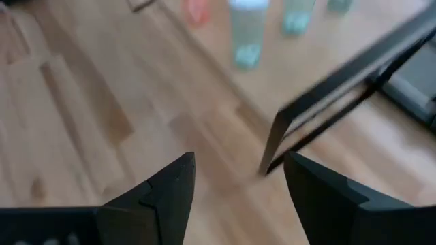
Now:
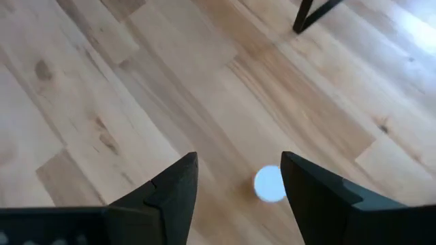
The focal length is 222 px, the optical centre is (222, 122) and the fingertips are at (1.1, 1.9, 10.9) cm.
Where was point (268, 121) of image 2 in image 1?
out of view
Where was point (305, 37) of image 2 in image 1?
[269, 181]
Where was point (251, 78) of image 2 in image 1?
[217, 220]
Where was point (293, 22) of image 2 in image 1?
[258, 165]
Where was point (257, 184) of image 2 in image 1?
out of view
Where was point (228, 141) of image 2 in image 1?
out of view
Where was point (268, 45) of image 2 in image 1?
[236, 186]
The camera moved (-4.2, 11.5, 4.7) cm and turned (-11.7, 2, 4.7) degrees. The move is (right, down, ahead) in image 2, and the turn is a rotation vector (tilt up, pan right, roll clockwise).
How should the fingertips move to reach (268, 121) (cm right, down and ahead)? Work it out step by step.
In image 1: out of view, so can't triangulate
Depth by eye ≈ 24.0 cm
Right of the camera = (x - centre x) × depth / focal length = (268 - 222) × 24.0 / 222 = 5.0 cm
Down from the camera = (y - centre y) × depth / focal length = (121 - 122) × 24.0 / 222 = -0.1 cm
From the fingertips = (right, down, depth) - fingertips = (5.0, -0.1, 24.0) - (1.1, 1.9, 10.9) = (3.9, -2.0, 13.1) cm
Between the fingers? no
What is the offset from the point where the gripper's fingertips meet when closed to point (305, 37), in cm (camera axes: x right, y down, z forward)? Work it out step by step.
In image 1: (269, 181)
Lens distortion: small
Corrected for the turn = (269, 181) rotated by (11.7, -2, -4.7) degrees = (262, 131)
Shift in y = 131 - 37 = 94 px
Pixels from centre = 131 - 122 = 9 px
Depth = (focal length × move down - pixels from centre × move ahead) / shift = (222 × 11.5 - 9 × 4.7) / 94 = (2553 - 42.3) / 94 = 2510.7 / 94 = 26.7 cm
Right of the camera = (x - centre x) × depth / focal length = (305 - 222) × 26.7 / 222 = 10.0 cm
Down from the camera = (y - centre y) × depth / focal length = (37 - 122) × 26.7 / 222 = -10.2 cm
From the fingertips = (right, down, depth) - fingertips = (10.0, -10.2, 26.7) - (1.1, 1.9, 10.9) = (8.9, -12.1, 15.8) cm
Between the fingers? no
